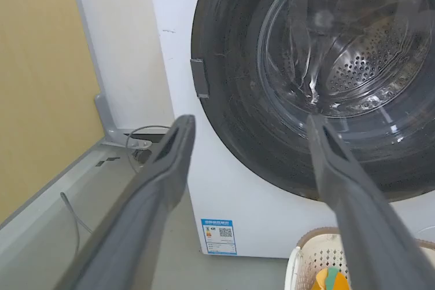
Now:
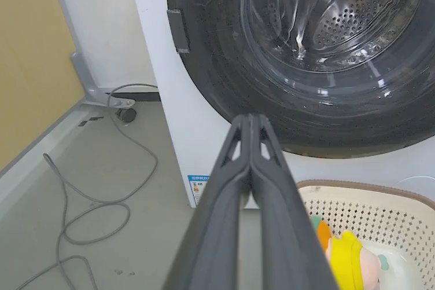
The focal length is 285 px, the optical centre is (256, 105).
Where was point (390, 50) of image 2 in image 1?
[401, 96]
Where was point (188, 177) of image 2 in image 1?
[202, 221]
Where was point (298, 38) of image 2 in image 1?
[312, 84]
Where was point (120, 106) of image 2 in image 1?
[137, 147]
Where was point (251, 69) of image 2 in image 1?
[266, 114]
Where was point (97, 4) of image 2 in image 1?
[123, 51]
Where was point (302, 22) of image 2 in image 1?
[315, 68]
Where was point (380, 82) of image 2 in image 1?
[393, 128]
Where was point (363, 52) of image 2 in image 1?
[375, 98]
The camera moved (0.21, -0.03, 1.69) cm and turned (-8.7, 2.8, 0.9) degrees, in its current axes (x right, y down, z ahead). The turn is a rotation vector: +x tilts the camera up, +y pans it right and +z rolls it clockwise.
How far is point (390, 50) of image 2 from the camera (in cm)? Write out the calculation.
In image 1: (401, 96)
Lens distortion: small
With the camera's turn undone = (401, 96) rotated by (8.7, -2.8, -0.9) degrees = (386, 51)
Parallax in x = 386 − 390 = -4 px, too small to triangulate
Estimated depth ≈ 46.4 cm
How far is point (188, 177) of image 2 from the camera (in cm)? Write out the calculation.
In image 1: (202, 221)
Lens distortion: small
With the camera's turn undone = (202, 221) rotated by (8.7, -2.8, -0.9) degrees = (192, 175)
Parallax in x = 192 − 188 = 4 px, too small to triangulate
Estimated depth ≈ 61.8 cm
